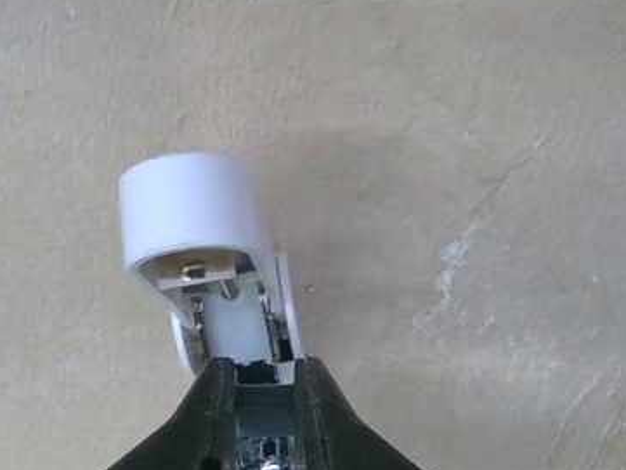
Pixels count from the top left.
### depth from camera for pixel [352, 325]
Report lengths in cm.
It's about 19.1 centimetres away.

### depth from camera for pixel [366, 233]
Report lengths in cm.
It's about 18.6 centimetres away.

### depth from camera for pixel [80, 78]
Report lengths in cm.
It's about 17.5 centimetres away.

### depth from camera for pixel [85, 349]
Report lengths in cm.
It's about 18.9 centimetres away.

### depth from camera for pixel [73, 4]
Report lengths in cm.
It's about 17.2 centimetres away.

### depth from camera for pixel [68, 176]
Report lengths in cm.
It's about 18.0 centimetres away.

